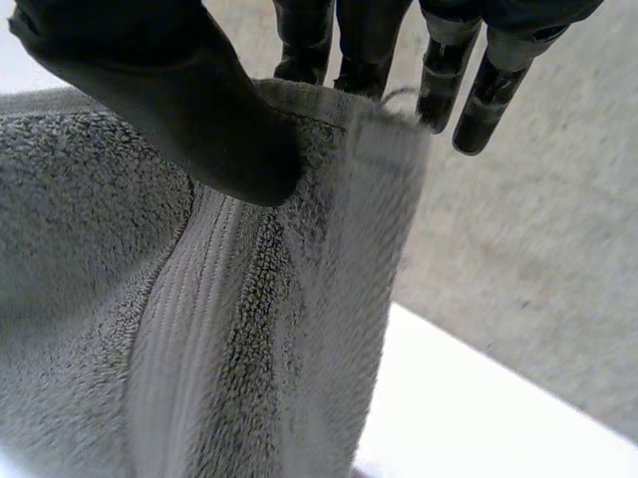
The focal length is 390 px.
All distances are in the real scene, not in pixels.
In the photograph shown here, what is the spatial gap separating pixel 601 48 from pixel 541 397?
1.639ft

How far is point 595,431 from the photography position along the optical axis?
1.776 ft

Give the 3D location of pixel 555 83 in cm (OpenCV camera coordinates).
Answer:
(34.6, -22.0, 56.0)

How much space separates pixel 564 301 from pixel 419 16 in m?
0.507

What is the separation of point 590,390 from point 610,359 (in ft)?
0.182

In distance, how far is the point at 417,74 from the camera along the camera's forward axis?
656mm

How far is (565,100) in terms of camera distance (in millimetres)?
556

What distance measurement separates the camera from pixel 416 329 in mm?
635

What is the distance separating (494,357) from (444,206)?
258 mm

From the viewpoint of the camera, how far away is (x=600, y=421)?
1.865 ft

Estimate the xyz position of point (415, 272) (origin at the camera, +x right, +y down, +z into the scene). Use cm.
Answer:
(17.4, 6.4, 68.8)

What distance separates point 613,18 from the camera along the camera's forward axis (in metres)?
0.521

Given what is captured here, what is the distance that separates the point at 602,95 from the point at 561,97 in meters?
0.048

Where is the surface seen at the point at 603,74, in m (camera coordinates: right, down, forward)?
(0.394, -0.221, 0.532)

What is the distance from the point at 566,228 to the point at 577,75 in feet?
0.711

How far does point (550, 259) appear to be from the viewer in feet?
1.913

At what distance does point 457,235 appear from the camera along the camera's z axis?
2.124ft

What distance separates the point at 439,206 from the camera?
65.7 centimetres
